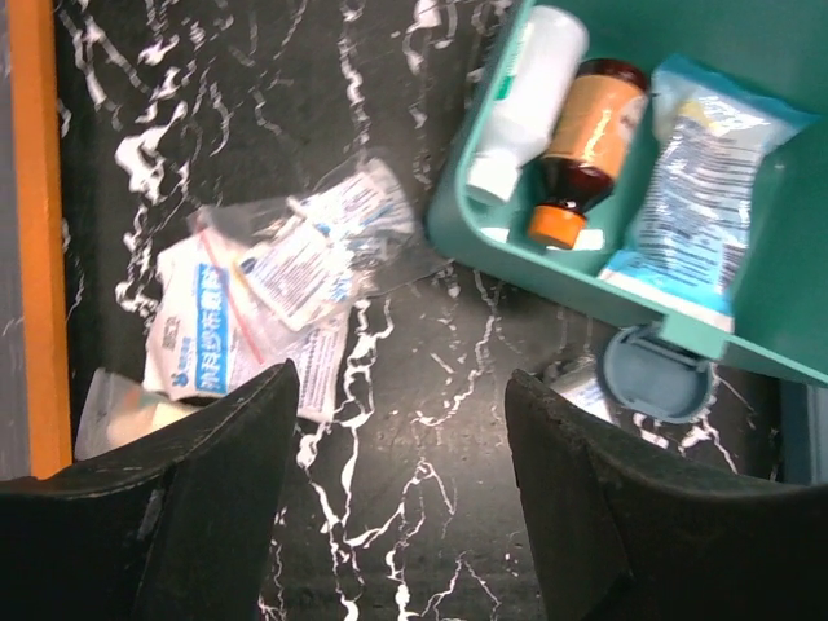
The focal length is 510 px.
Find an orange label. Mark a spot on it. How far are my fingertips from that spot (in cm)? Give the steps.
Where the fingertips would meet: at (398, 378), depth ~ 14.9 cm
Orange label: at (604, 109), depth ~ 26.5 cm
Forward = object depth - fingertip depth = 26.5 - 14.9 = 11.6 cm
Right of the fingertips ~ 10.7 cm
Down from the fingertips ~ -12.7 cm
Distance = sqrt(forward**2 + right**2 + down**2) = sqrt(11.6**2 + 10.7**2 + (-12.7)**2) = 20.3 cm
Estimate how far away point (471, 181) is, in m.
0.268
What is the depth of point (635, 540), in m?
0.065
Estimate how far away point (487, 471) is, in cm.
31.6
